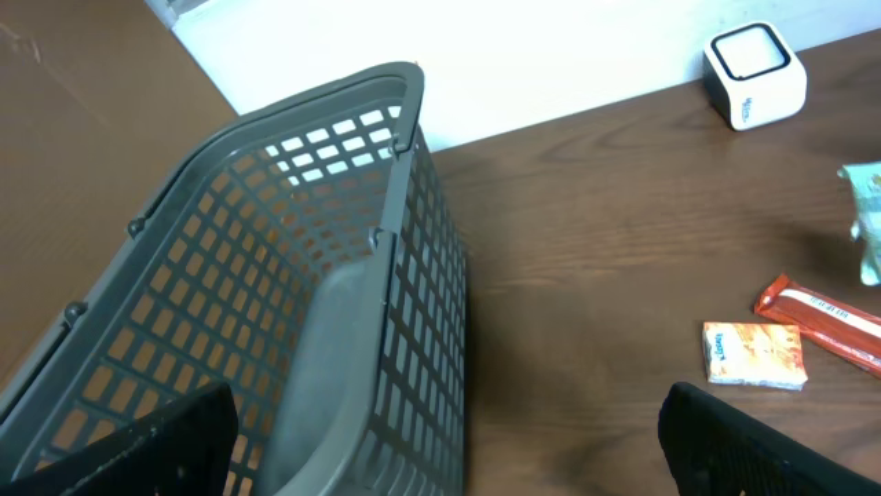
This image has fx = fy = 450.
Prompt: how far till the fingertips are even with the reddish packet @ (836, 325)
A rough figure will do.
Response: It's 0.24 meters.

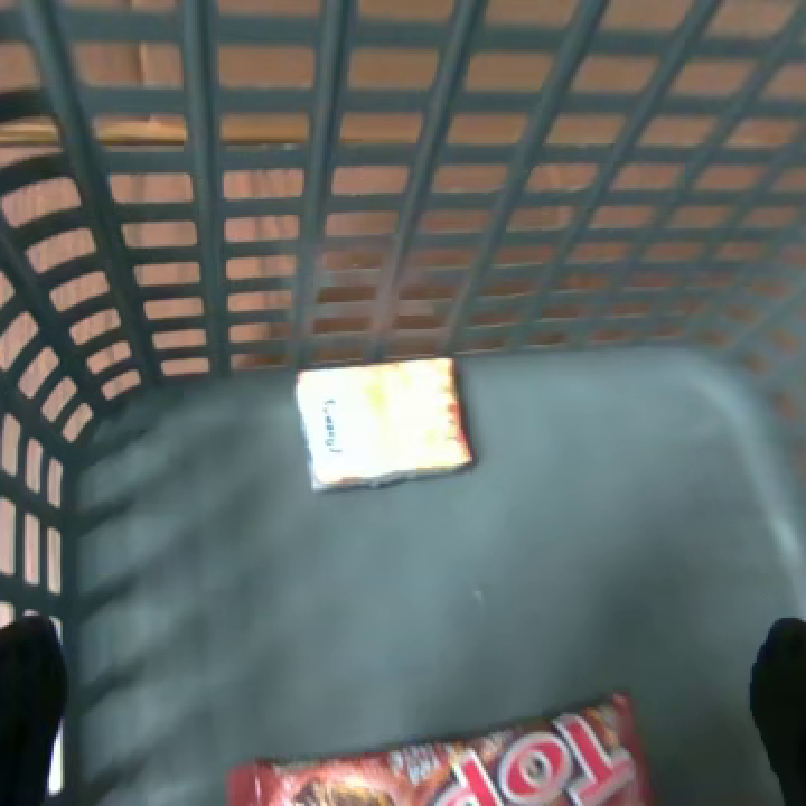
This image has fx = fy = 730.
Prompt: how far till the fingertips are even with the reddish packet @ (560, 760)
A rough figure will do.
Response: It's 0.13 meters.

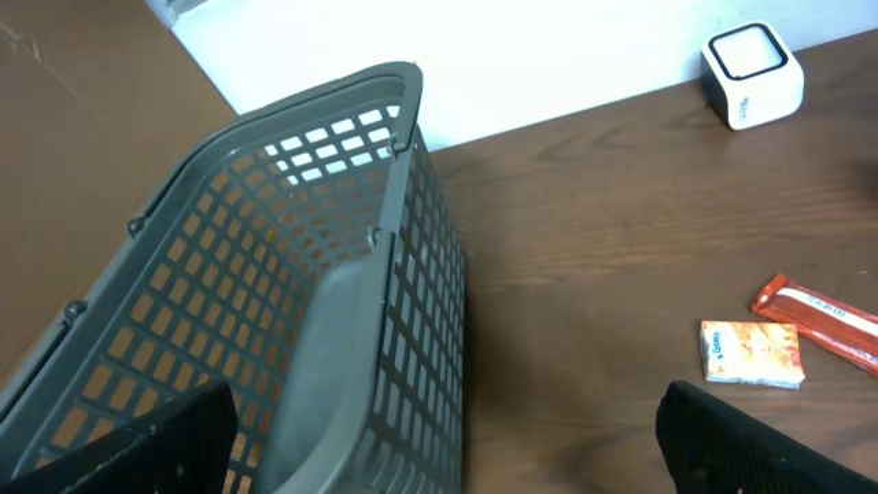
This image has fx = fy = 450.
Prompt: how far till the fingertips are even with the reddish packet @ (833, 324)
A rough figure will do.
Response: It's 0.24 meters.

